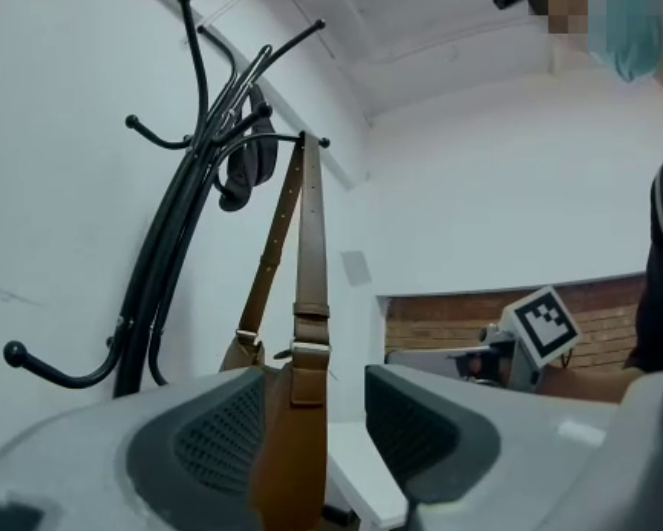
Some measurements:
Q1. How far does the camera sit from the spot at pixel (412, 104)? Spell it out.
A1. one hundred eighty centimetres

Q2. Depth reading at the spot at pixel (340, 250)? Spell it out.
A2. one hundred forty-two centimetres

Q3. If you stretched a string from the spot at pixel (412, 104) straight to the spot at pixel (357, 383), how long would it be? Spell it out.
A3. two hundred thirty centimetres

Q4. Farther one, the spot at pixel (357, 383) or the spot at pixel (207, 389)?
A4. the spot at pixel (357, 383)

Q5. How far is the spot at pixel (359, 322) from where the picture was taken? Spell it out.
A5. one hundred forty-two centimetres

